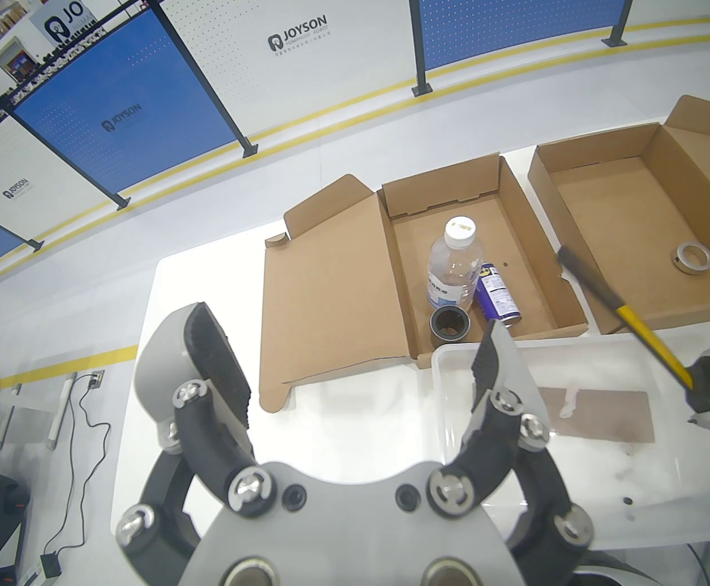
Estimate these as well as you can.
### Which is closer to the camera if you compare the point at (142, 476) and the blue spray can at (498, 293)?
The blue spray can at (498, 293).

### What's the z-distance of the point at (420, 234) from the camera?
About 507 mm.

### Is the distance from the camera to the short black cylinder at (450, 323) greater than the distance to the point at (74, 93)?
No.

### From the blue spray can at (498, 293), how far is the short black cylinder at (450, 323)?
About 83 mm.

